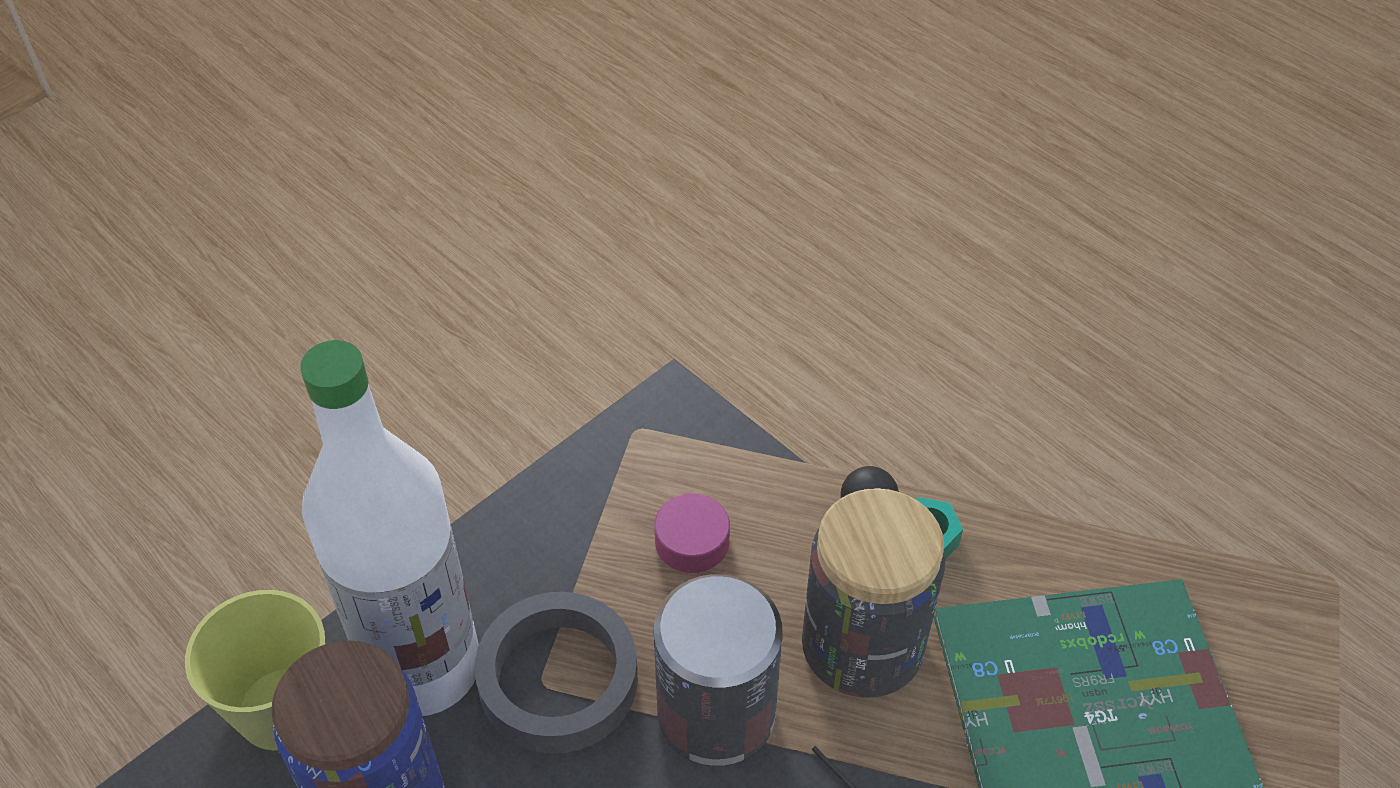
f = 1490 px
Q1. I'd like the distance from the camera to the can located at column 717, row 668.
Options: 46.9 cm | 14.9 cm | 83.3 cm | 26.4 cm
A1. 83.3 cm

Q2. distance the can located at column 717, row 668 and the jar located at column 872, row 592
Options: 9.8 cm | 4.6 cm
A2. 9.8 cm

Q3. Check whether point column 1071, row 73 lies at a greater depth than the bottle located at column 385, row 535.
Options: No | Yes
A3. Yes

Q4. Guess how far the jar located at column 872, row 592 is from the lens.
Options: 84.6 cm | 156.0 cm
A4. 84.6 cm

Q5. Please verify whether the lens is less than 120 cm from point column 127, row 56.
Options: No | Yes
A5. No

